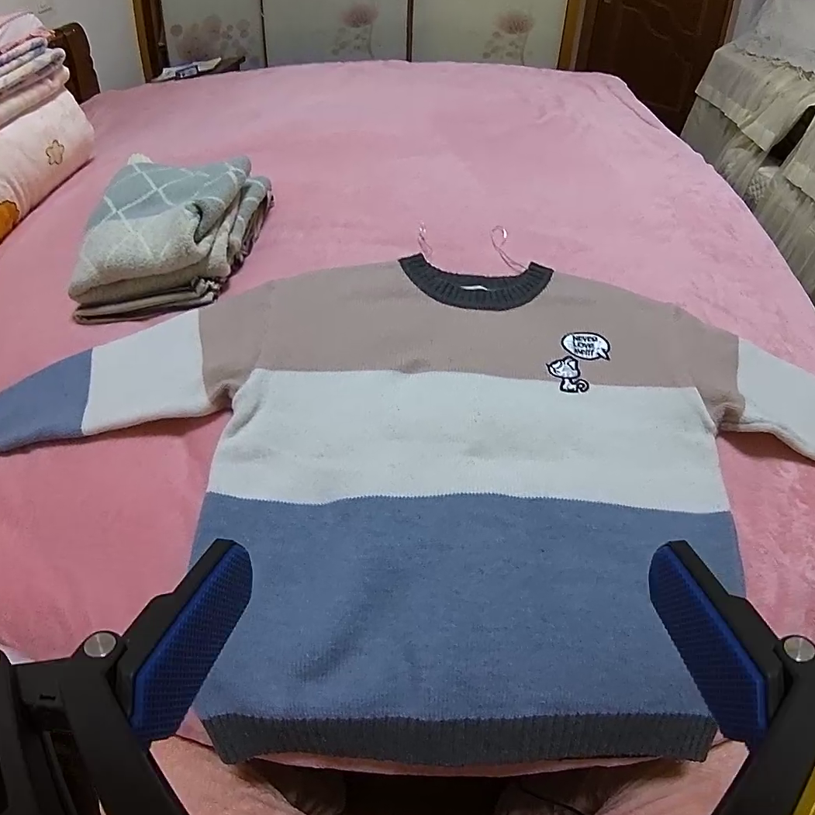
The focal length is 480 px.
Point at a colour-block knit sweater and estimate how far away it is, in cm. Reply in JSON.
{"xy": [454, 473], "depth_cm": 37.7}
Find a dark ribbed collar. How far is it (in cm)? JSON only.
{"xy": [449, 288], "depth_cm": 51.8}
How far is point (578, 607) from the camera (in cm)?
31.5
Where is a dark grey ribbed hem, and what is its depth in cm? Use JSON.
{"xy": [600, 736], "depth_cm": 27.2}
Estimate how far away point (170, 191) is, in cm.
51.5
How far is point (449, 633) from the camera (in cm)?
30.3
